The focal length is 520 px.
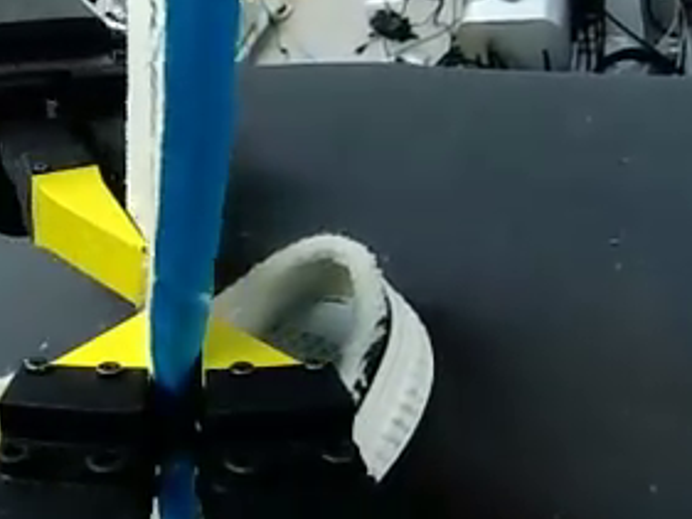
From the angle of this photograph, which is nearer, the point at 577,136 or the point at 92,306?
the point at 577,136

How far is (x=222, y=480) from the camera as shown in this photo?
0.239 ft

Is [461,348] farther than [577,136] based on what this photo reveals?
No

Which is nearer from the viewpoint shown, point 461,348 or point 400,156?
point 461,348

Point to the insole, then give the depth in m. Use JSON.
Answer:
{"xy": [188, 43], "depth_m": 0.058}

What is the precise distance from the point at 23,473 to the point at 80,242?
7.9cm

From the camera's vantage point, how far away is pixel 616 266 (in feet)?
0.599

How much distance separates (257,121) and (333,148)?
69 mm

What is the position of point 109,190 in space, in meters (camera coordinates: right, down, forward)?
(-0.066, -0.018, 0.135)

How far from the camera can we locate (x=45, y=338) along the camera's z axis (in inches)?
11.24

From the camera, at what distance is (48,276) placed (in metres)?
0.320

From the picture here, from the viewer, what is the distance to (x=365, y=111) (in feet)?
0.930

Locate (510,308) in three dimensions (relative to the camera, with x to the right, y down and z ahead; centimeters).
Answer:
(6.4, 2.1, 19.4)

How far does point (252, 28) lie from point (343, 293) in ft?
5.952

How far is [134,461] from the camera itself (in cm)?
7.2

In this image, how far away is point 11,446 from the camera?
0.066 metres

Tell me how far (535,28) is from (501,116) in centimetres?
78.8

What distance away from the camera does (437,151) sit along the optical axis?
0.249 metres

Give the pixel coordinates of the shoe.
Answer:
[360, 338]
